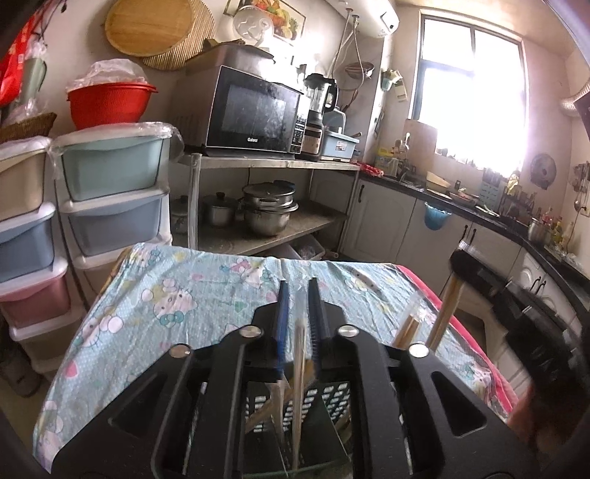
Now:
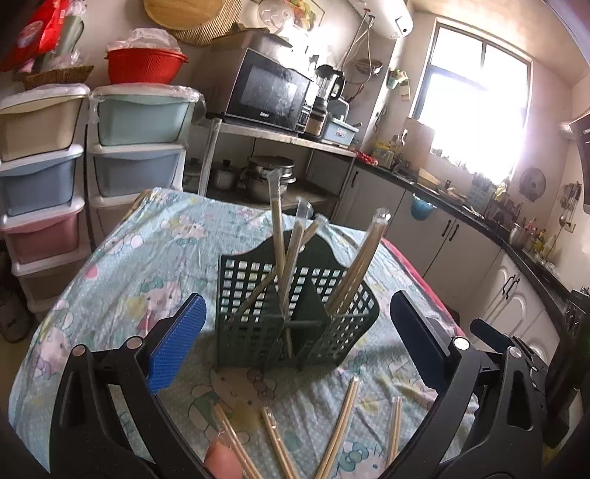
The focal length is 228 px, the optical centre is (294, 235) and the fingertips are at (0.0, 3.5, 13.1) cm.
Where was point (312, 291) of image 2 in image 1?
[323, 410]
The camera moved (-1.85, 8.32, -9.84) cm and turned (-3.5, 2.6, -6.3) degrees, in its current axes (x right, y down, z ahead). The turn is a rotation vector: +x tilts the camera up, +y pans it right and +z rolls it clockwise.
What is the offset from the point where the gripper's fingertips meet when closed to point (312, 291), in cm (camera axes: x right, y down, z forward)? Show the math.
In image 1: (323, 410)
Lens distortion: too large to triangulate
Depth by eye ≈ 25.9 cm
Right of the camera ≈ 2.1 cm
Down from the camera ≈ 6.6 cm
From the fingertips = (right, down, depth) - fingertips = (2.1, 6.6, 25.9) - (0.0, 3.5, 13.1) = (2.1, 3.1, 12.8) cm
Between the fingers? no
